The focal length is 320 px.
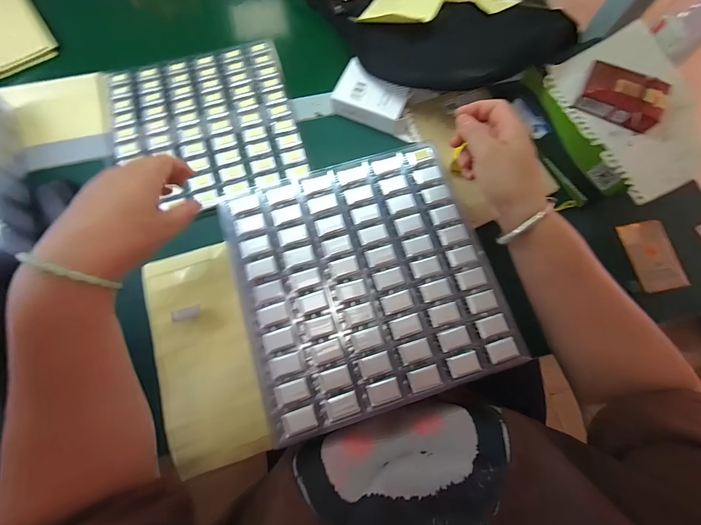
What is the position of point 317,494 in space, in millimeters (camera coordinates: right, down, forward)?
(-27, 190, 263)

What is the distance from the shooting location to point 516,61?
1.433 ft

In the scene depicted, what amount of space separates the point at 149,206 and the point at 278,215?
0.14 meters

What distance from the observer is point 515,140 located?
0.30 metres

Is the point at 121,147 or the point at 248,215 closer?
the point at 248,215

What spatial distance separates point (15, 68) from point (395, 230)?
610 mm

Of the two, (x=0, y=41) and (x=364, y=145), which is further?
(x=0, y=41)

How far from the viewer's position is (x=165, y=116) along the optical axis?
1.498ft

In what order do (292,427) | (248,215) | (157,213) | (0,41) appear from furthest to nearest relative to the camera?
(0,41)
(248,215)
(292,427)
(157,213)

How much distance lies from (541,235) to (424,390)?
0.610ft

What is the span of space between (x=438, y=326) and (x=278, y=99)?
0.38m

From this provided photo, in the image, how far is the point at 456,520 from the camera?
23.6 centimetres

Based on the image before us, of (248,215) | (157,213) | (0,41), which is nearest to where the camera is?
(157,213)

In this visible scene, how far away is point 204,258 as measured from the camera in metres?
0.41

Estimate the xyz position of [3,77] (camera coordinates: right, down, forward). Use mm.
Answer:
(-498, -266, 462)

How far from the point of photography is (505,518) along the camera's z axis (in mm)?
229

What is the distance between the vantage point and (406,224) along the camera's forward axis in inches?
14.30

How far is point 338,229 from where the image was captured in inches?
14.18

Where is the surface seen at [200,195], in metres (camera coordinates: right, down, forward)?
(-0.196, -0.087, 0.419)

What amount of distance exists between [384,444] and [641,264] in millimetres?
376

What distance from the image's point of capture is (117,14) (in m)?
0.54

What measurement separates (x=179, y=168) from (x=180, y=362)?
8.63 inches

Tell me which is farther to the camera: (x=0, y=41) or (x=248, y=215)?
(x=0, y=41)
